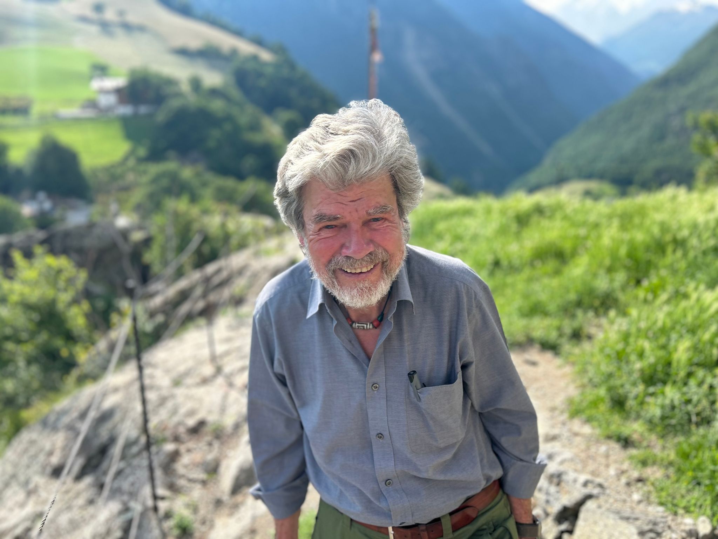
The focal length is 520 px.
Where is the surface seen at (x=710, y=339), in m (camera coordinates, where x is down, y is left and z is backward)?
(0.40, -2.01, -2.98)

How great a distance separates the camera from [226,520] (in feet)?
12.0

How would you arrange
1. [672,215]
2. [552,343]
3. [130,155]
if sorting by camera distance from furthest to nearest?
1. [130,155]
2. [672,215]
3. [552,343]

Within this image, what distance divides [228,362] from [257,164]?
66.8 metres

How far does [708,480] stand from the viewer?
7.75ft

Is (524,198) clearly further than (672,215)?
Yes

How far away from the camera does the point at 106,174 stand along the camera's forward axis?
59.7m

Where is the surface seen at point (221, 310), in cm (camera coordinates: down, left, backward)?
(61, 205, -776)

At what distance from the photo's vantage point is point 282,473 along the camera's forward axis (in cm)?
188

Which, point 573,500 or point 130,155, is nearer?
point 573,500

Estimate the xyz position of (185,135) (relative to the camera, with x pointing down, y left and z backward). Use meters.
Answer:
(-18.27, 23.66, -70.94)

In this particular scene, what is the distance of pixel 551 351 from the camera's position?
3.98 m

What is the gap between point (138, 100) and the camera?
76375 millimetres

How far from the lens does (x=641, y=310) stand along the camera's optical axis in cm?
354

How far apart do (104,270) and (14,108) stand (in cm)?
5713

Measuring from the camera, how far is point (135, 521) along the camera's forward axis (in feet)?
11.0

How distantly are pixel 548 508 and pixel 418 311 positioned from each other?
64.7 inches

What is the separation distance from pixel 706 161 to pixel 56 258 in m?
36.3

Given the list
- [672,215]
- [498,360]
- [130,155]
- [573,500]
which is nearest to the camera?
[498,360]

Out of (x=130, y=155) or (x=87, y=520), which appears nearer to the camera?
(x=87, y=520)

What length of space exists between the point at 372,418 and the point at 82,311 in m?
15.5

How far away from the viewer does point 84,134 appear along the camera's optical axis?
68.4m

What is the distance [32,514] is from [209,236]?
61.9ft
